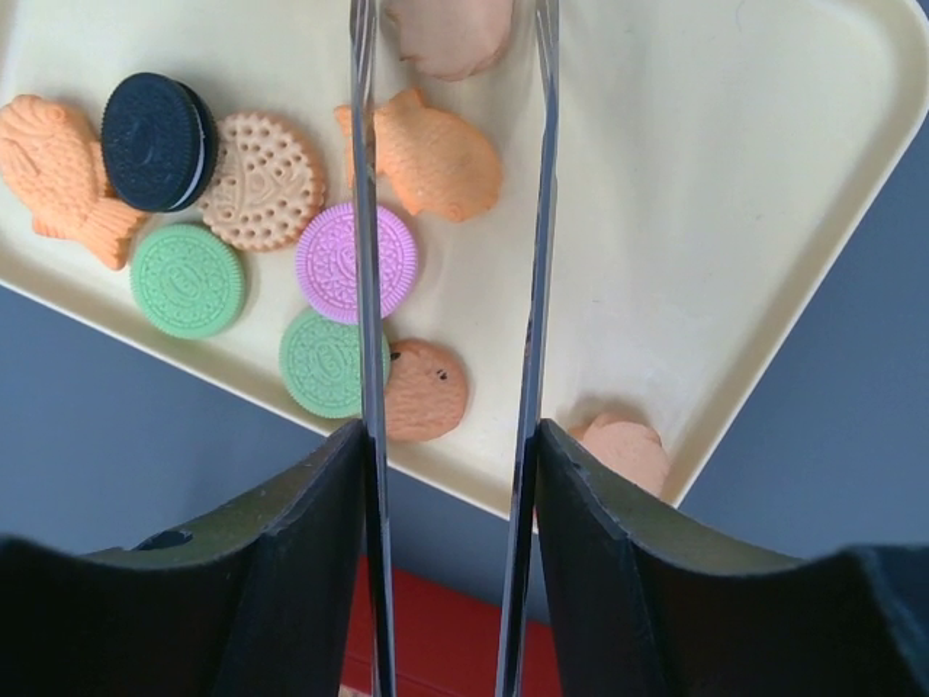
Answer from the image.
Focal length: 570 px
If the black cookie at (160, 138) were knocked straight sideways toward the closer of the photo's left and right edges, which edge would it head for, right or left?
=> left
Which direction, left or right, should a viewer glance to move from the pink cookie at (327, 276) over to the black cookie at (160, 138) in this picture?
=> left
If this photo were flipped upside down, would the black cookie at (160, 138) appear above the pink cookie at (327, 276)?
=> no
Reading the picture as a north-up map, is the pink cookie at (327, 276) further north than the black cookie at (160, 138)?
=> no
